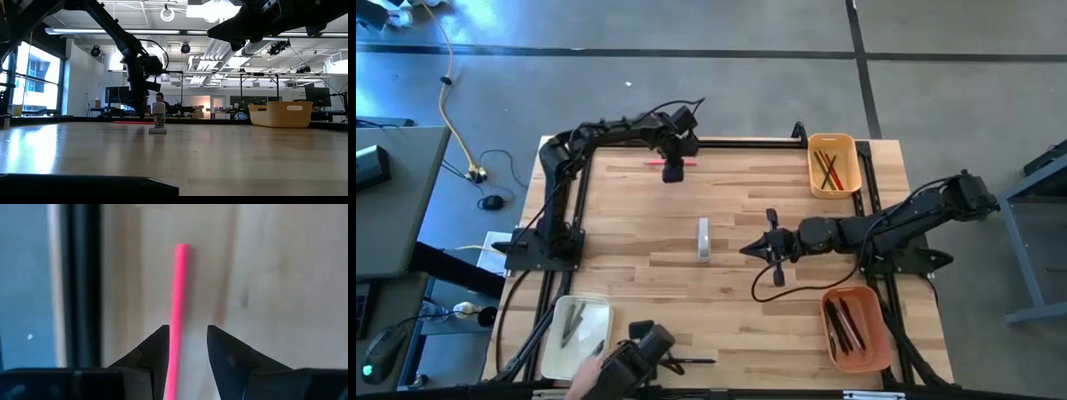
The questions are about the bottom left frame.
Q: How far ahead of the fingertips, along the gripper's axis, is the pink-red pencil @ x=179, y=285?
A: 27 millimetres.
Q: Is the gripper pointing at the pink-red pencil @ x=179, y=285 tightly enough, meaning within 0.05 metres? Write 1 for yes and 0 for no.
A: 1
